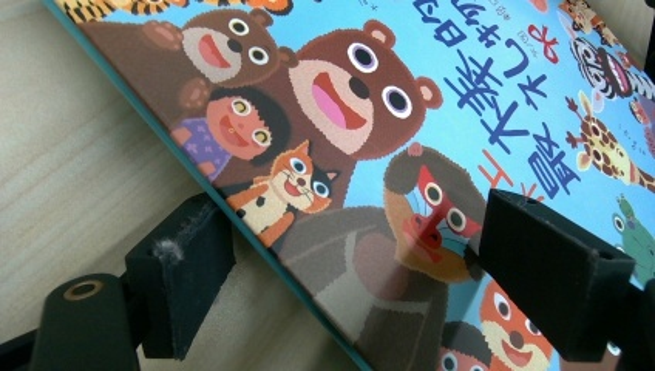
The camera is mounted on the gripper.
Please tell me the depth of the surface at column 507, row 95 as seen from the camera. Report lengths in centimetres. ~15.6 centimetres
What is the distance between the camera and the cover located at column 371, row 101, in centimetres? ~10.3 centimetres
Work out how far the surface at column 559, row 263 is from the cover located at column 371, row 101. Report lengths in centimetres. ~6.4 centimetres
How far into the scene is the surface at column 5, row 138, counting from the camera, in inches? ~3.6 inches
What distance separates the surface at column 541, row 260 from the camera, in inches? ~3.0 inches
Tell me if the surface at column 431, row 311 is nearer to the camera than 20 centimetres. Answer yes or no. Yes
